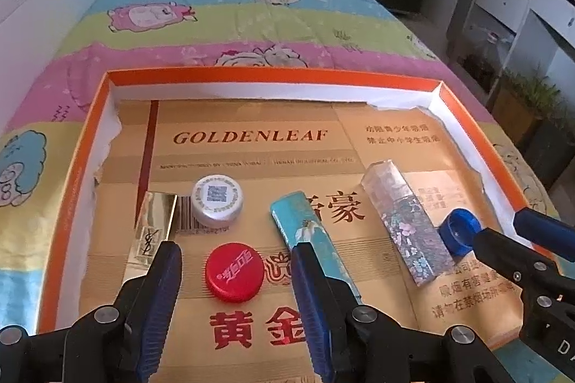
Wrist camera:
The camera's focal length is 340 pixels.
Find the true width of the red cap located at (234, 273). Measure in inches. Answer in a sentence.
The real width of the red cap located at (234, 273) is roughly 1.2 inches.
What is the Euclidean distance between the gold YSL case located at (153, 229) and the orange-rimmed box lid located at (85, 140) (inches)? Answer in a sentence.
Measured point to point, the gold YSL case located at (153, 229) and the orange-rimmed box lid located at (85, 140) are 3.0 inches apart.
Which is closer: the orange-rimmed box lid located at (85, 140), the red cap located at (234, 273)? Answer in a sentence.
Weighing the orange-rimmed box lid located at (85, 140) against the red cap located at (234, 273) for camera distance, the nearer is the red cap.
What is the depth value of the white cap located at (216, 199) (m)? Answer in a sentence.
In this image, the depth of the white cap located at (216, 199) is roughly 0.183 meters.
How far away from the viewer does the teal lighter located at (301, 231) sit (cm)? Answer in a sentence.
Seen from the camera, the teal lighter located at (301, 231) lies at a depth of 17.3 centimeters.
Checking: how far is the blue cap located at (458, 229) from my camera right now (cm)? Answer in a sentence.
The range from the camera to the blue cap located at (458, 229) is 18.3 centimeters.
